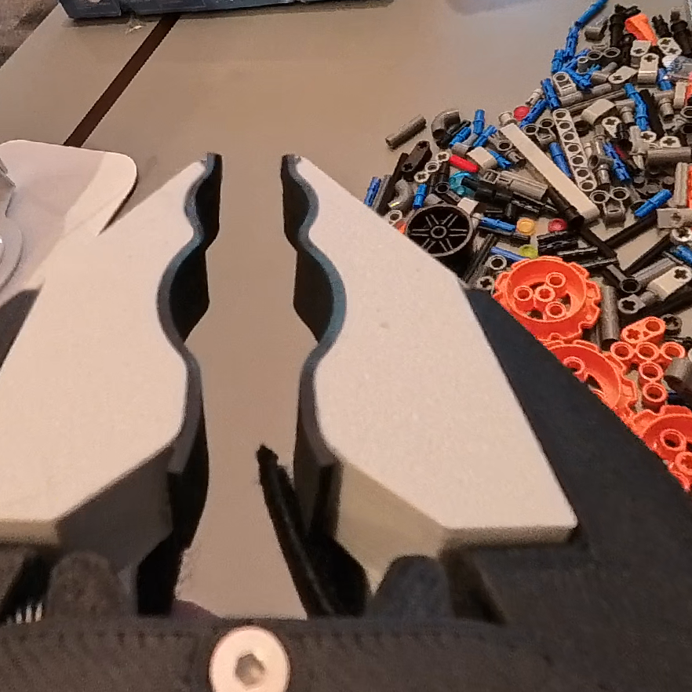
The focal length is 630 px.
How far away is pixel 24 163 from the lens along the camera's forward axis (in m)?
0.421

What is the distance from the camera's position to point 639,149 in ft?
0.971

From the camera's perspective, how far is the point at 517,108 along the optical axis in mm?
331

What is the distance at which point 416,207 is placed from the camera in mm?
316

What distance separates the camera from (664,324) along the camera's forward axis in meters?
0.266

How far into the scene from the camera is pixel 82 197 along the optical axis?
38.6cm

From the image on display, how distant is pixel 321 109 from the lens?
374 mm

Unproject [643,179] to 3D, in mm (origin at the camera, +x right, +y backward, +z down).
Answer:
(128, -293, -79)

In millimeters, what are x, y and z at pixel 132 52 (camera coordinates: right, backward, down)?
(-177, -464, -245)

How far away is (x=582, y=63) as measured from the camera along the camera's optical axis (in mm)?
331

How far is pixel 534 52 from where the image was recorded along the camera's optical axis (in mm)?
351
